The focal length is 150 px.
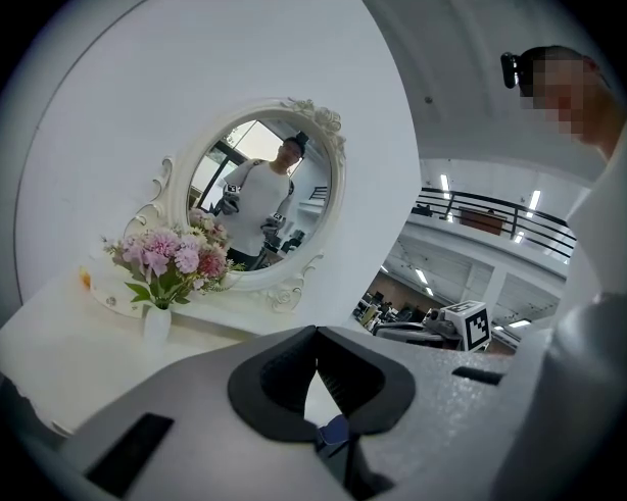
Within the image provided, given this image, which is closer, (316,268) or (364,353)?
(364,353)

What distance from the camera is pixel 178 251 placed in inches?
8.21

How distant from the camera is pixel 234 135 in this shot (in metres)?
0.345

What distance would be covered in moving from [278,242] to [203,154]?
0.353m

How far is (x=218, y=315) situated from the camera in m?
0.383

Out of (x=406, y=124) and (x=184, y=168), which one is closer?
(x=184, y=168)

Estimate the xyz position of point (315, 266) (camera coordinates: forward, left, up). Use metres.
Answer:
(0.619, -0.006, -0.066)

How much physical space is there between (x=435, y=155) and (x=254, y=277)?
342.5 cm

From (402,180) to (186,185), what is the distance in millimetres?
1040

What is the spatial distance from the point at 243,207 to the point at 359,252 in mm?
587

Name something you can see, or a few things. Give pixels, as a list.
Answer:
- white vase (157, 324)

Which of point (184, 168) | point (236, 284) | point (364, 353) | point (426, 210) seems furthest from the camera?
point (426, 210)

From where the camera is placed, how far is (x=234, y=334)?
45.0cm

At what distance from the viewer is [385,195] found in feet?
2.465

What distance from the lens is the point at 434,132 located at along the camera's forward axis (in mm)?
1807

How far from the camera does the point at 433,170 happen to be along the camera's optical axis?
2540 mm

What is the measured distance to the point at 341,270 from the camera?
743 mm

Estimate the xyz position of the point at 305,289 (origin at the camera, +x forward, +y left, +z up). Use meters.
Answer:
(0.633, 0.032, -0.163)
